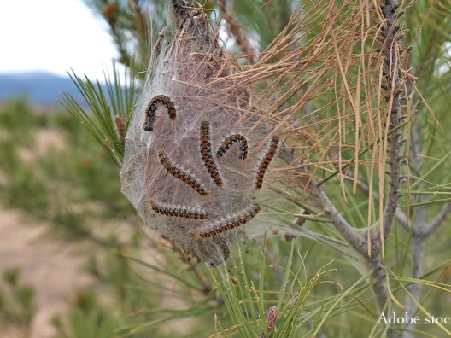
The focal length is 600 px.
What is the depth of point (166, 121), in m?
0.345
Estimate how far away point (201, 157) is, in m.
0.337
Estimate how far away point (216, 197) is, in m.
0.348
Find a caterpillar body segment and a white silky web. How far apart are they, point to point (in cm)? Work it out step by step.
Caterpillar body segment: at (208, 154), depth ≈ 33.1 cm
White silky web: at (182, 143), depth ≈ 34.6 cm
Difference in the image plane ≈ 1.7 cm
Depth difference = 34.6 − 33.1 = 1.5 cm
Straight-line distance = √(difference in the image plane² + depth difference²) = √(1.7² + 1.5²) = 2.3 cm
